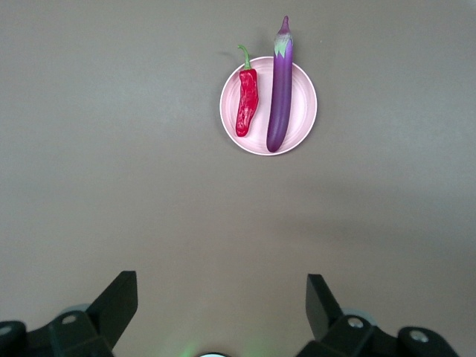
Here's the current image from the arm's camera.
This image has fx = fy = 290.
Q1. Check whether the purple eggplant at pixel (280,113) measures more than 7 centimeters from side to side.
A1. no

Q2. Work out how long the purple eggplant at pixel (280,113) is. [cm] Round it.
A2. 25 centimeters

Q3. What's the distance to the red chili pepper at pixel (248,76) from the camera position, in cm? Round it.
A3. 57 centimeters

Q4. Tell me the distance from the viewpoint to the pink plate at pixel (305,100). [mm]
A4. 599 millimeters

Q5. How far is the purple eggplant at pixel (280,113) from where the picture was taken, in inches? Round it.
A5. 22 inches

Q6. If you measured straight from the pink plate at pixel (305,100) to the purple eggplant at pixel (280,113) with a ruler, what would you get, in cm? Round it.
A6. 8 centimeters

